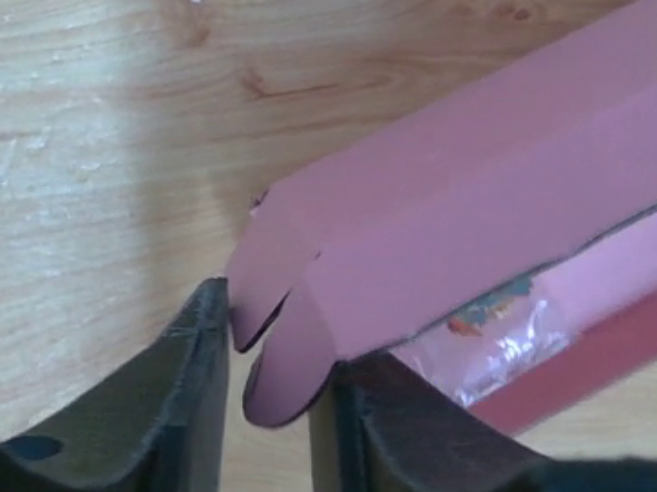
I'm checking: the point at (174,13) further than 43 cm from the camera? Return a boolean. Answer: false
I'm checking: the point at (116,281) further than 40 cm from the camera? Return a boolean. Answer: false
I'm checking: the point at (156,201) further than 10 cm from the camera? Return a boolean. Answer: true
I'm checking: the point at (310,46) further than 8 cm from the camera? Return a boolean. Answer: true
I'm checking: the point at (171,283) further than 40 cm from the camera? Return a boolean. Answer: false
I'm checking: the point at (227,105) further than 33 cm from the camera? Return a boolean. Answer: false
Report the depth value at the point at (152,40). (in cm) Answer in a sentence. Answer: The depth is 19.8 cm.
